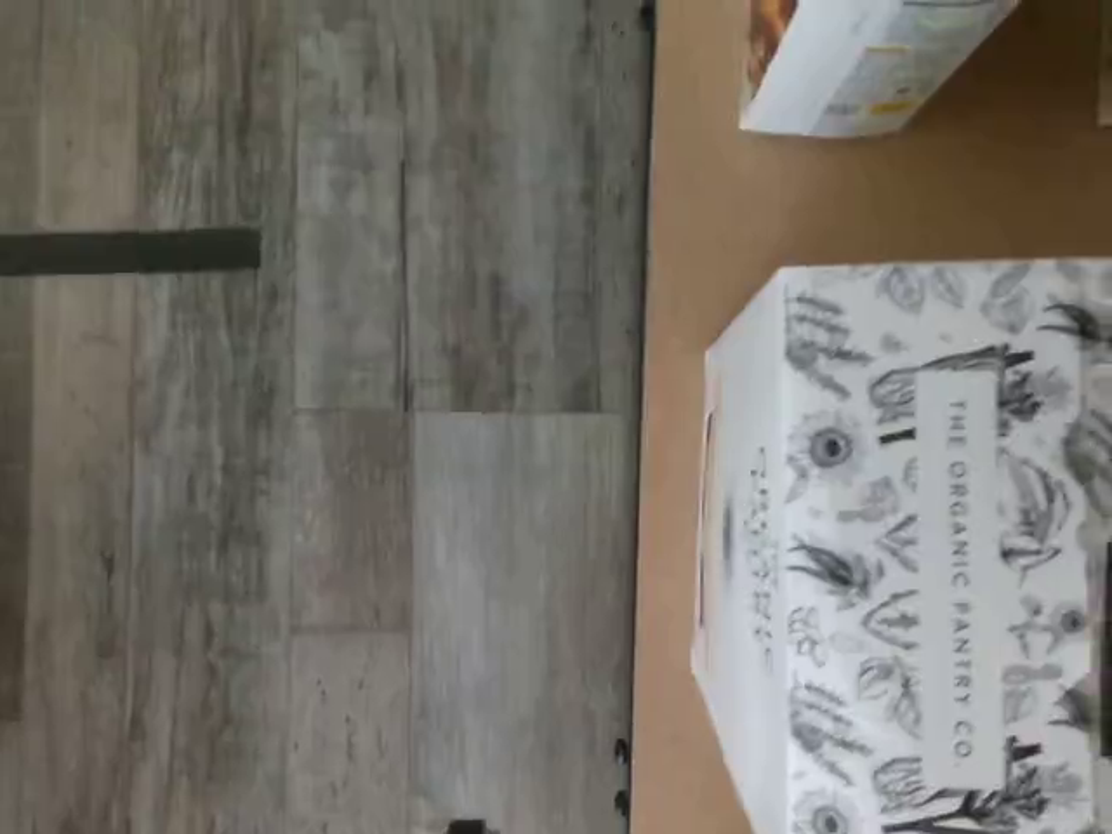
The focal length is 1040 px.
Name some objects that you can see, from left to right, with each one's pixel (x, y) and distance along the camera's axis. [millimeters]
- white carton: [817, 68]; 311 mm
- white floral box: [907, 496]; 196 mm

